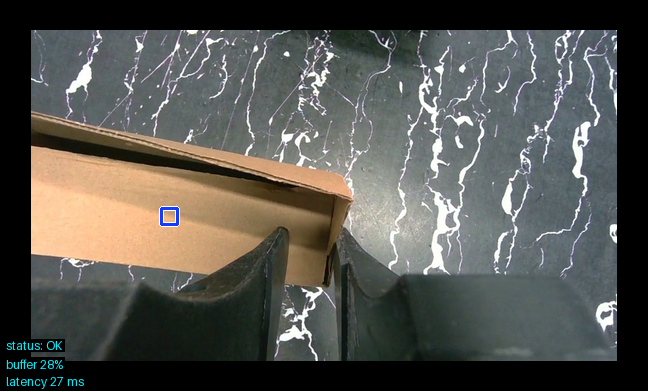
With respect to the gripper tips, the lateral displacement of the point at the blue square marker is 7.1 cm to the left.
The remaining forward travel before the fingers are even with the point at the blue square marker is 1.0 cm.
